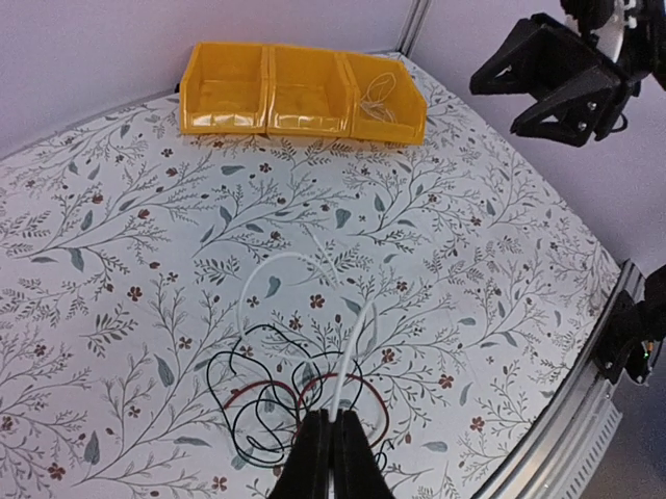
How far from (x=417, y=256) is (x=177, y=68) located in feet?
1.63

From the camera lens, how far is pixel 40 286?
0.31m

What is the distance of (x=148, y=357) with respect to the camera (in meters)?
0.30

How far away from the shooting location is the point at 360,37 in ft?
2.34

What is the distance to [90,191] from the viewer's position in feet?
1.27

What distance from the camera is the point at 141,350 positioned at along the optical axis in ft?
1.01

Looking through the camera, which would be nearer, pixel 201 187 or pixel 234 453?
pixel 234 453

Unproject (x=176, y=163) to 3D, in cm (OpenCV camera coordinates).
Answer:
(-20.7, -10.9, 44.0)

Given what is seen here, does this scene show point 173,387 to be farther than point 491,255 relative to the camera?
No

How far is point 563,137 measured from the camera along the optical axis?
0.21 meters

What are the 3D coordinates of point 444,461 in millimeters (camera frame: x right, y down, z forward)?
(118, 223, 306)

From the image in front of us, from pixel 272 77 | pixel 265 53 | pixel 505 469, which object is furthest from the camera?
pixel 265 53

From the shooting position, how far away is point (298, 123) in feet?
1.56

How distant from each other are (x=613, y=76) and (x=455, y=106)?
1.748ft

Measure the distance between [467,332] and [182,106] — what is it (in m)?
0.47

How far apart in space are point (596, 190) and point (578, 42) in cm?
52.0

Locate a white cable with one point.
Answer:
(239, 304)

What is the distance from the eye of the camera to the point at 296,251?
1.333 ft
